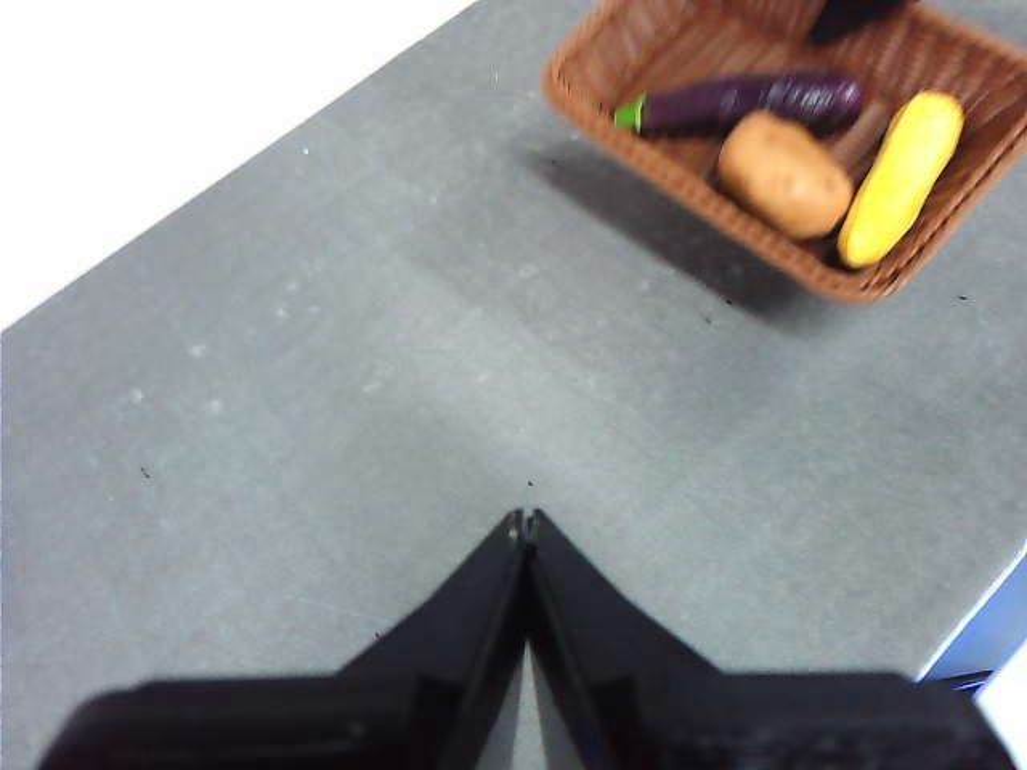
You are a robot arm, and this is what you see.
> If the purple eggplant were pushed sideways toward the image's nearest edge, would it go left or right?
right
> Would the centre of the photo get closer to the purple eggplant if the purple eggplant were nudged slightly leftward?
yes
